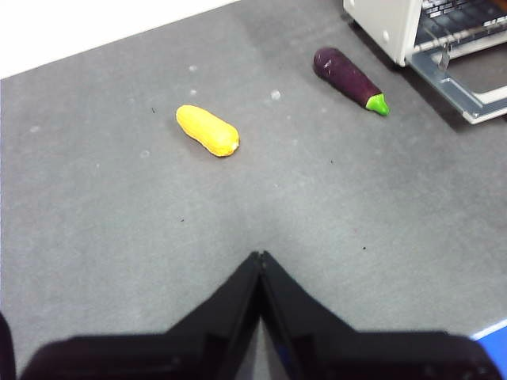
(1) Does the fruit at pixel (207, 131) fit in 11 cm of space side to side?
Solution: Yes.
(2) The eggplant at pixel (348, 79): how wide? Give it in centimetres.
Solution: Roughly 4 cm.
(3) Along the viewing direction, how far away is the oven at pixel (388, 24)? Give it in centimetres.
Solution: Roughly 54 cm.
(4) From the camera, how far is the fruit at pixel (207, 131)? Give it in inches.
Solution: Roughly 20 in.
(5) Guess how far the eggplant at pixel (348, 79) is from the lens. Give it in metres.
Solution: Roughly 0.54 m.
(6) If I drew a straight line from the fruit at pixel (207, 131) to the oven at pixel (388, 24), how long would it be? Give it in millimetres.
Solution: Roughly 313 mm.
